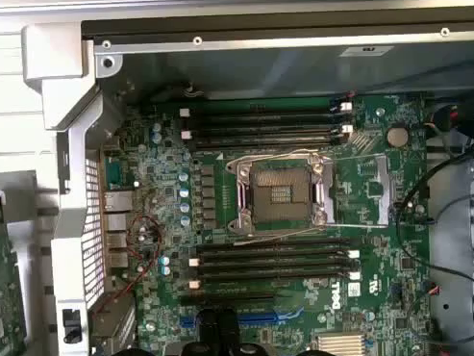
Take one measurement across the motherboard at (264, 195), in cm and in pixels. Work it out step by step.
True size ≈ 23.3 cm
Endpoints: (262, 100), (269, 343)
Size in pixels = √((269 − 262)² + (343 − 100)²) = 243 px
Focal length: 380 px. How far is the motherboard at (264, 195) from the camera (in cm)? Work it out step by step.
Depth = focal length × true size / size in pixels = 380 × 23.3 / 243 = 36.4 cm
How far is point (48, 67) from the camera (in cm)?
20.8
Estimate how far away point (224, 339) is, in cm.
12.5
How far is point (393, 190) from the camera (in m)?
0.30
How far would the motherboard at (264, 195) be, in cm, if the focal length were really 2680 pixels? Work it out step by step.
Depth = focal length × true size / size in pixels = 2680 × 23.3 / 243 = 257.0 cm
